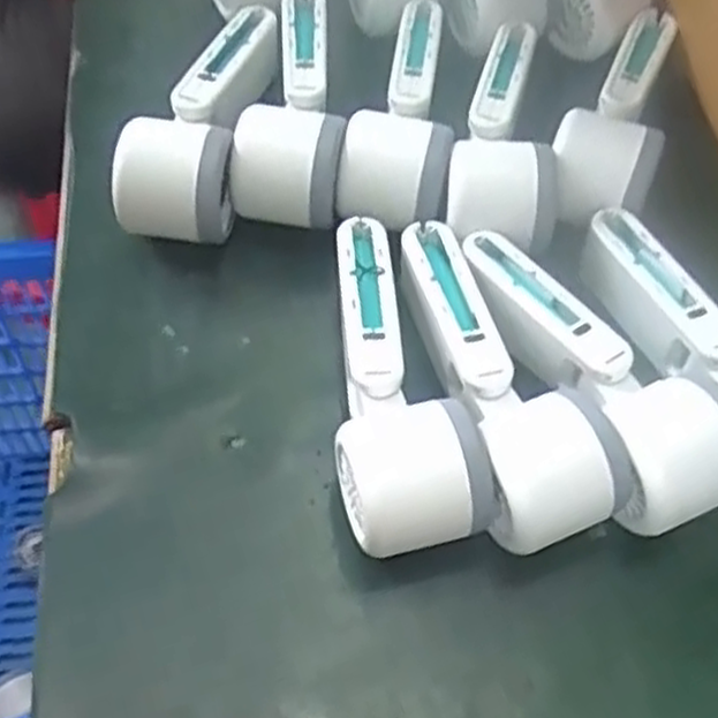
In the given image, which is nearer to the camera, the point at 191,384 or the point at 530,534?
the point at 530,534

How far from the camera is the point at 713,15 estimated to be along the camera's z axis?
20.74 inches

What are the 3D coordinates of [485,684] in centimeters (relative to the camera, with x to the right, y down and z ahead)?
(5.2, 13.3, 36.9)

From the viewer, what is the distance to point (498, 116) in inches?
19.77

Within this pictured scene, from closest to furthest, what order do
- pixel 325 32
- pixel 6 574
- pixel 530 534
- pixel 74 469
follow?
pixel 530 534 → pixel 74 469 → pixel 325 32 → pixel 6 574

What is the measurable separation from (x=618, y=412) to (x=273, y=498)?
0.156 m

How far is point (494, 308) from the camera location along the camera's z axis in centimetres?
41.9

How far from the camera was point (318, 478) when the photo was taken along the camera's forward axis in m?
0.407

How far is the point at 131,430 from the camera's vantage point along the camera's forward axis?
42.8 cm

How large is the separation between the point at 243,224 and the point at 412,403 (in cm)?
15.6

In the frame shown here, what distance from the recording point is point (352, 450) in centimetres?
37.5

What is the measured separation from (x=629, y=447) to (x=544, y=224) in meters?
0.141

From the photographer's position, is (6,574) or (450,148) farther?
(6,574)

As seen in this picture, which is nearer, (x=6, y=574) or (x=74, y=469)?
(x=74, y=469)

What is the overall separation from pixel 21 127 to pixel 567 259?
0.451 metres

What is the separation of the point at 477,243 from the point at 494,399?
0.298 ft

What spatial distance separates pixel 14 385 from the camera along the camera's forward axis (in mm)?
1092

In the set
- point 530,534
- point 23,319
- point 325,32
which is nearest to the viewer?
point 530,534

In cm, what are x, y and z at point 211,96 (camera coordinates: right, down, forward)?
(-8.0, -14.2, 49.4)

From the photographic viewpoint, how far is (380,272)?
0.427 m

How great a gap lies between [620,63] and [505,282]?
18.7cm

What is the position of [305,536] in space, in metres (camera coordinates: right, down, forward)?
(-0.023, 0.078, 0.396)

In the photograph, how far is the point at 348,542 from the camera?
0.394 meters
